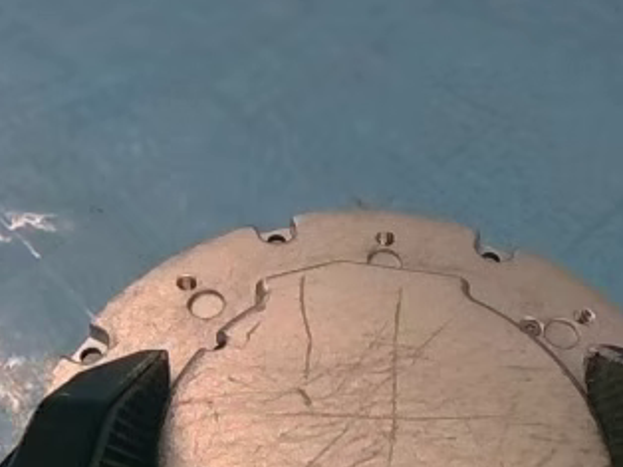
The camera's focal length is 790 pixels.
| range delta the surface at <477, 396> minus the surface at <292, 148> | -0.100 meters |
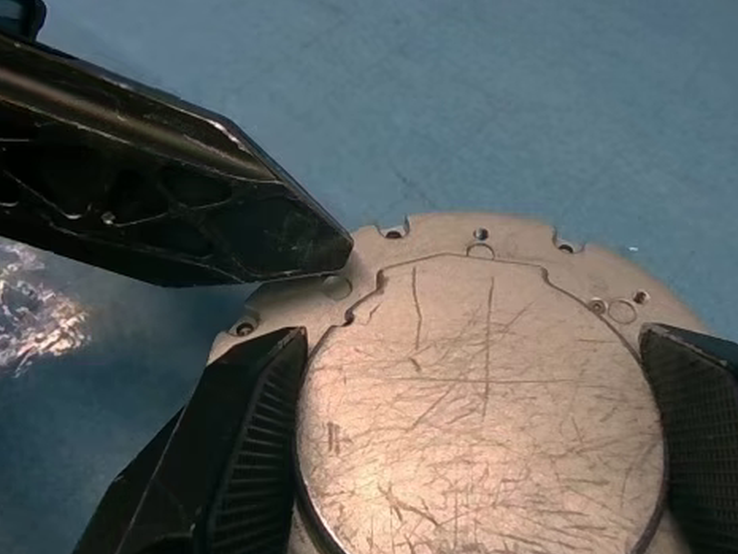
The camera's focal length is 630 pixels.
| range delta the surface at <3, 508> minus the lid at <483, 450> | 0.043 meters |
